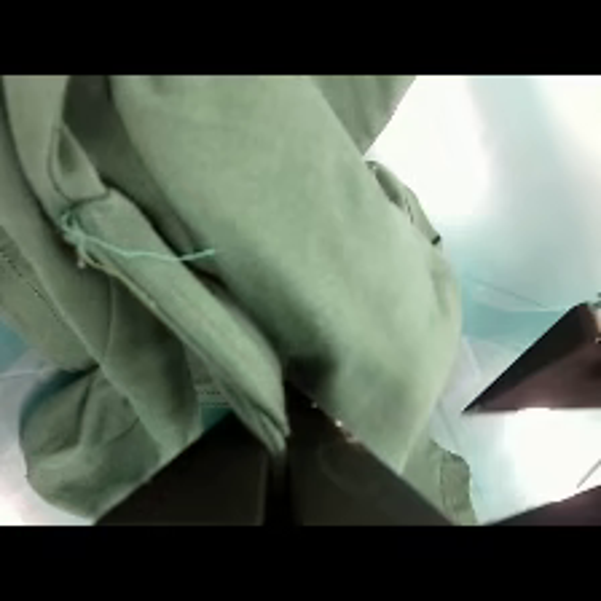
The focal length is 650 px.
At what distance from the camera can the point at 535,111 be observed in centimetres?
37.5

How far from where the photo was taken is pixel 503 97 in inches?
14.25

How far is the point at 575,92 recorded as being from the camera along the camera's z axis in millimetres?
390
